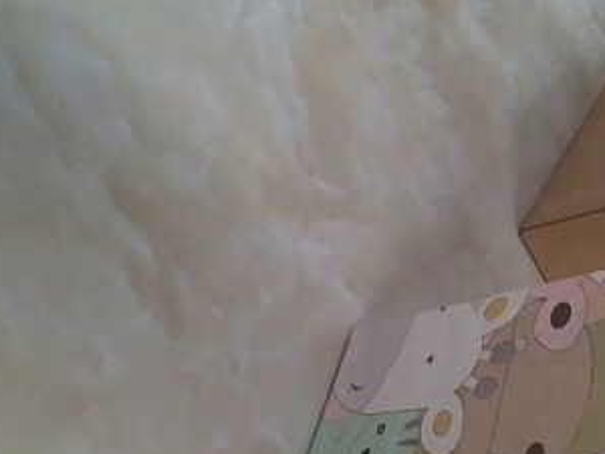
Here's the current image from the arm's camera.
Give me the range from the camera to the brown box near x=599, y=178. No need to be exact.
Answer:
I'd estimate 0.38 meters.
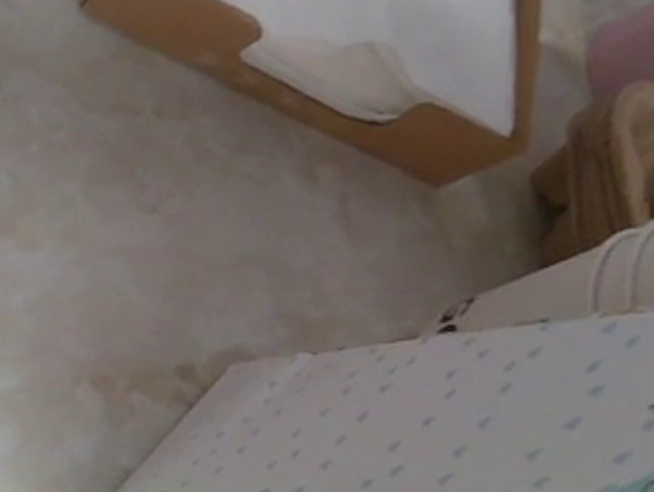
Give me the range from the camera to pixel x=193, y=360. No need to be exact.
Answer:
I'd estimate 0.36 meters.
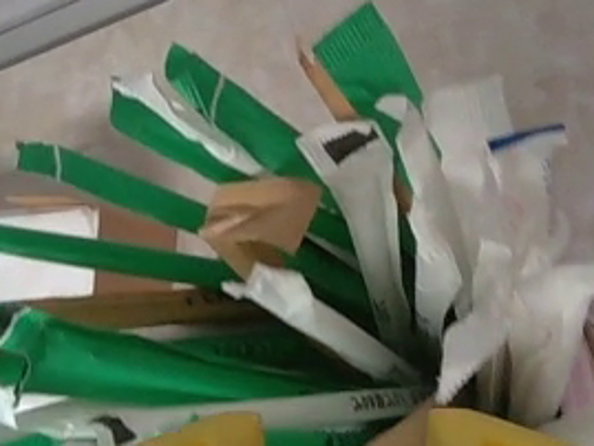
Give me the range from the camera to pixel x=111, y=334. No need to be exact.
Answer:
I'd estimate 0.18 meters.
